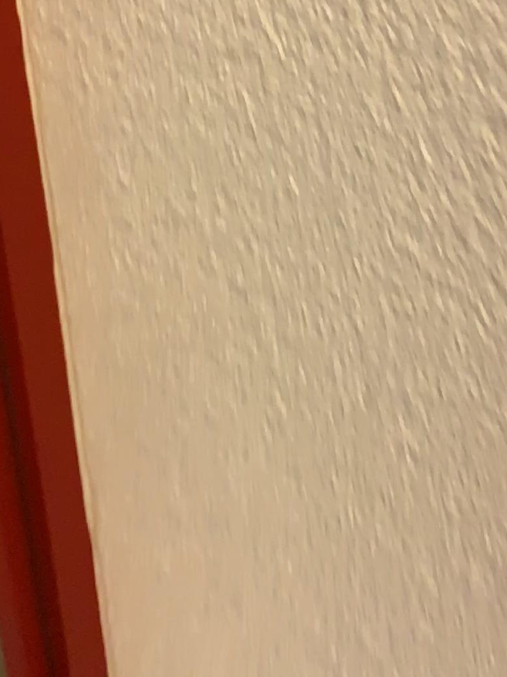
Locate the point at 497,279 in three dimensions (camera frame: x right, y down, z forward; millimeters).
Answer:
(85, -21, 374)

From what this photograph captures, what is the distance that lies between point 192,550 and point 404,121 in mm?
286

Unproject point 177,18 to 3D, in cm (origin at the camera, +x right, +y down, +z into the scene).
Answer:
(-3, -13, 42)

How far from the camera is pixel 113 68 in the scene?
0.45 m

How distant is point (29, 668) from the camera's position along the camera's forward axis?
0.66 metres

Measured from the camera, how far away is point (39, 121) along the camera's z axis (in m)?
0.51

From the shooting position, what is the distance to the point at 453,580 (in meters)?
0.45

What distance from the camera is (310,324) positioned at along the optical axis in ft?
1.44

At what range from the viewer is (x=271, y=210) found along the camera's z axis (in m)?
0.43

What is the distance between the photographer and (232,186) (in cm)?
44

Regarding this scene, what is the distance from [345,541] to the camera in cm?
48

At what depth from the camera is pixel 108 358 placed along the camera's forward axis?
1.78 ft

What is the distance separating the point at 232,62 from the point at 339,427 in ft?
0.52

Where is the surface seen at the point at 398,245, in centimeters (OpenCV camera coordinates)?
(5, -3, 40)
